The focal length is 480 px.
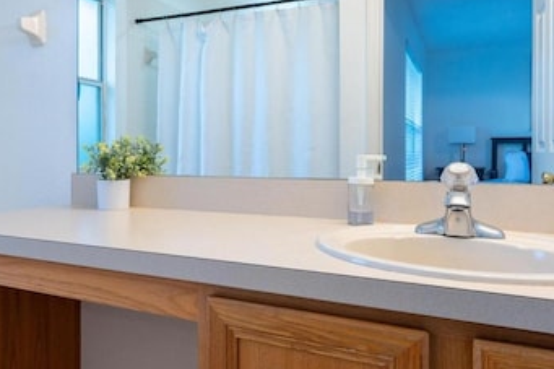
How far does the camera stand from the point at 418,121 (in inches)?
49.3

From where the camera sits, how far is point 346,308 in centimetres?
76

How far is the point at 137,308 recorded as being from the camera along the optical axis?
2.97ft

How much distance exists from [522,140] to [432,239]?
343 millimetres

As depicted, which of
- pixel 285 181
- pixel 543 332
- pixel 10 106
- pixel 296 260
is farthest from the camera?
pixel 10 106

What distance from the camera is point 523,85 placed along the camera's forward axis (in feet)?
3.84

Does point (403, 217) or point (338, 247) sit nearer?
point (338, 247)

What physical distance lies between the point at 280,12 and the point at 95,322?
1.18 meters

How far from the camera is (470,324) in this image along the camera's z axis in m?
0.71

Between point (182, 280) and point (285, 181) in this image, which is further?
point (285, 181)

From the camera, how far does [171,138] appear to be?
1.54 metres

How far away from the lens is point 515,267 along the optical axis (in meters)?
1.01

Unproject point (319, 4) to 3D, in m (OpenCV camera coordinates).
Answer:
(0.11, -0.50, 1.32)

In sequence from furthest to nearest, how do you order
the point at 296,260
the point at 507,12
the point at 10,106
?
the point at 10,106, the point at 507,12, the point at 296,260

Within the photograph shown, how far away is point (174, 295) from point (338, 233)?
371 millimetres

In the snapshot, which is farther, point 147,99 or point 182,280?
point 147,99

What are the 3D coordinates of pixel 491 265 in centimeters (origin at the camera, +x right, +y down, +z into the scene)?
(41, 15, 103)

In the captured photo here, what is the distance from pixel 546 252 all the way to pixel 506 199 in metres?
0.24

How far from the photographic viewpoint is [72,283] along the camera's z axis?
3.17ft

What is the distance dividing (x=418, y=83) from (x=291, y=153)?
0.38 metres

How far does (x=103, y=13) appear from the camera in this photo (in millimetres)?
1577

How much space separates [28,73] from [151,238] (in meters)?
1.08

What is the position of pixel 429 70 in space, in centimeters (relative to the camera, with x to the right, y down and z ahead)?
(37, -28, 123)
